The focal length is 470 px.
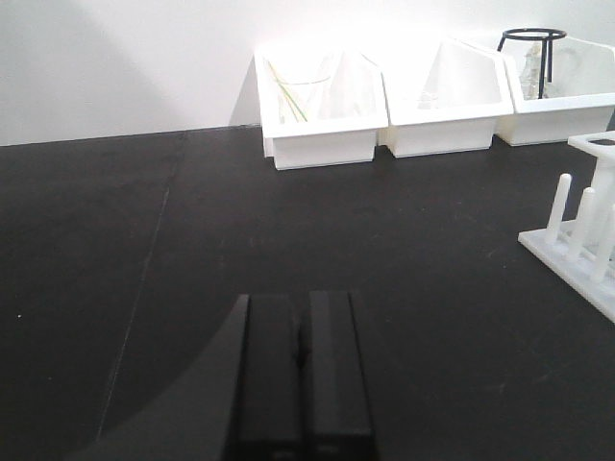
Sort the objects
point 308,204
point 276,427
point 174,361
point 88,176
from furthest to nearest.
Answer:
1. point 88,176
2. point 308,204
3. point 174,361
4. point 276,427

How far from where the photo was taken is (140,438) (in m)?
0.06

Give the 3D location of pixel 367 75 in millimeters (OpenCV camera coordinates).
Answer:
(93, -177, 622)

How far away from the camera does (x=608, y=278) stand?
0.37 m

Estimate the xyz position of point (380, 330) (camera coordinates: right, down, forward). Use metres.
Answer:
(0.062, 0.089, 0.352)

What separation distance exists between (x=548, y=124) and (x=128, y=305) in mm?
561

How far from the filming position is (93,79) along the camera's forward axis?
74.7 centimetres

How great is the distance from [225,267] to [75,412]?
6.70 inches

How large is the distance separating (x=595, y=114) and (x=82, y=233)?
25.60 inches

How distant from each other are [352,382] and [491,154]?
1.991 feet

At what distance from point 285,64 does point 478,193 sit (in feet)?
1.25

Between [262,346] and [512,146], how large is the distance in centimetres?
63.8

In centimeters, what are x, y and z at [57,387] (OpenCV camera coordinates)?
(-16.2, 12.0, 32.4)

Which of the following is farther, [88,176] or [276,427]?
[88,176]

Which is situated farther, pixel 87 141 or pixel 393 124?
pixel 87 141

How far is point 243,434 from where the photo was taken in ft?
0.24

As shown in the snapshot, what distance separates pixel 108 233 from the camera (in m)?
0.51

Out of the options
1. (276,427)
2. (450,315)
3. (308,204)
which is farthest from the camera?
(308,204)

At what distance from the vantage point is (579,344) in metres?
0.33

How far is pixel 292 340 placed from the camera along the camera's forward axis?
0.10 meters

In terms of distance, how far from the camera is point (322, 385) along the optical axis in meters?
0.08

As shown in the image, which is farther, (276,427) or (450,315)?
(450,315)

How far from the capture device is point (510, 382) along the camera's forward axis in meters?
0.30
